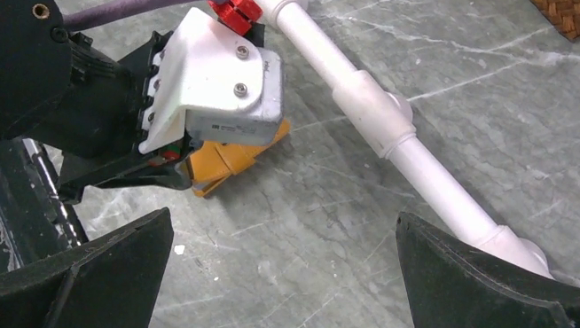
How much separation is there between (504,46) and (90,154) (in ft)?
1.110

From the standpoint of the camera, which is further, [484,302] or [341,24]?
[341,24]

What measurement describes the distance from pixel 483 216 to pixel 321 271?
13.3 centimetres

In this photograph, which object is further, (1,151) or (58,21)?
(1,151)

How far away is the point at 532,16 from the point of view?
339mm

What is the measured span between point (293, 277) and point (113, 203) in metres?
0.189

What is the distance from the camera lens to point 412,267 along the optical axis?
0.417 feet

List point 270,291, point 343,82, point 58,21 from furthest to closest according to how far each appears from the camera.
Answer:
point 270,291, point 343,82, point 58,21

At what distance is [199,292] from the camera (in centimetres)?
33.2

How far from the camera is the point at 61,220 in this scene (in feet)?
1.241

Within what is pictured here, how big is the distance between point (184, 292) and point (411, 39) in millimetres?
307

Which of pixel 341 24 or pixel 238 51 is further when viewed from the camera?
pixel 341 24

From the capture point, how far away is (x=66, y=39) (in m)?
0.119

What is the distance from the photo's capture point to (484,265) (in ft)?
0.294

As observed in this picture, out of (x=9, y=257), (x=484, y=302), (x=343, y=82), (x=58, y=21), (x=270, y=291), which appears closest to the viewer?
(x=484, y=302)

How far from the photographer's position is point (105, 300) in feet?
0.327

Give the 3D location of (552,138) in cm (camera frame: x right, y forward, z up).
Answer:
(21.5, 30.8, 2.0)

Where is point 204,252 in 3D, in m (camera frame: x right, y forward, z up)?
(-0.076, 0.341, -0.078)

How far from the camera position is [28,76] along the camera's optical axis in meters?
0.113

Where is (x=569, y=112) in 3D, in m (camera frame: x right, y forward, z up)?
(0.230, 0.311, 0.043)

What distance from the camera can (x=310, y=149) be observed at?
34.7cm

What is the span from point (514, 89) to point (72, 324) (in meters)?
0.354

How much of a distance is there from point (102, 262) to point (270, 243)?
0.786ft
